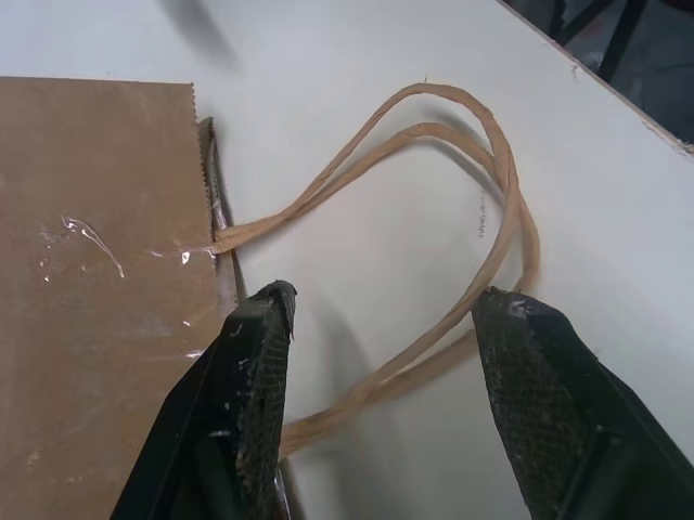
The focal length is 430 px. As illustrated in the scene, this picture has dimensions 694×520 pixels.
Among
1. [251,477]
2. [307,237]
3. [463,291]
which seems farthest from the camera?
[307,237]

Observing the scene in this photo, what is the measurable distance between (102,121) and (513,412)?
0.16 metres

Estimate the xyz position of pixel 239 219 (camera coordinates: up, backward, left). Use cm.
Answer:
(1.5, -14.6, 3.6)

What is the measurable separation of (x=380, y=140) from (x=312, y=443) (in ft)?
0.30

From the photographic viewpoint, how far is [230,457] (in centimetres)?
6.1

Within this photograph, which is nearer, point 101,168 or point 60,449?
point 60,449

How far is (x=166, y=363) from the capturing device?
0.12 metres

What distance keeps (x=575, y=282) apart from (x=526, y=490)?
0.05m

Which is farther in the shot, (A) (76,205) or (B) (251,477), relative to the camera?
(A) (76,205)

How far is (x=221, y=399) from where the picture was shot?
0.212 feet

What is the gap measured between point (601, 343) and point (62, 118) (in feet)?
0.57

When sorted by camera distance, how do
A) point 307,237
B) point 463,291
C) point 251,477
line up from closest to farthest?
point 251,477, point 463,291, point 307,237

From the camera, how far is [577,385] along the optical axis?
0.06 metres

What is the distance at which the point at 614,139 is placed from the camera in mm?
103

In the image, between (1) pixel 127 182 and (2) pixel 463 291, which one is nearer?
(2) pixel 463 291

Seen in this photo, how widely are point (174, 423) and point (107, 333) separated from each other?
0.08 m

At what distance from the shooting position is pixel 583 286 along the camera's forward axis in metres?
0.09

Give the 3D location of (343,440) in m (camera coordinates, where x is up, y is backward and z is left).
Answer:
(-0.045, -0.108, 0.001)

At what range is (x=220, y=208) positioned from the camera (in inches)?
5.92

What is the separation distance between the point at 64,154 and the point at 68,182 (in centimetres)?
1.1

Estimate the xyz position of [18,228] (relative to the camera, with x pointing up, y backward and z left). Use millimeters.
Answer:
(11, -131, 102)

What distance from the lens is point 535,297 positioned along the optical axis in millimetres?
99

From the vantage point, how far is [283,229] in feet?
0.46
